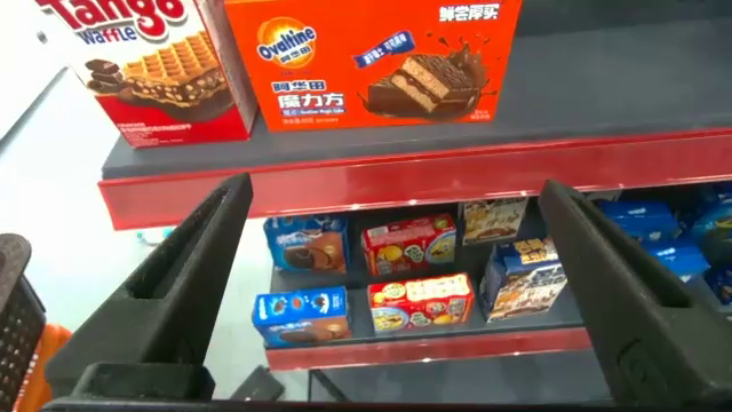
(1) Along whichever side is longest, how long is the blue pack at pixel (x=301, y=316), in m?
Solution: 0.121 meters.
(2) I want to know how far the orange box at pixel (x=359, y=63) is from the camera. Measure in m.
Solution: 0.221 meters.
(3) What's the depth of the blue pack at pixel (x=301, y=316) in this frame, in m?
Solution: 0.469 meters.
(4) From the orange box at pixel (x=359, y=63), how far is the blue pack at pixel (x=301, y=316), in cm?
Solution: 34.0 centimeters.
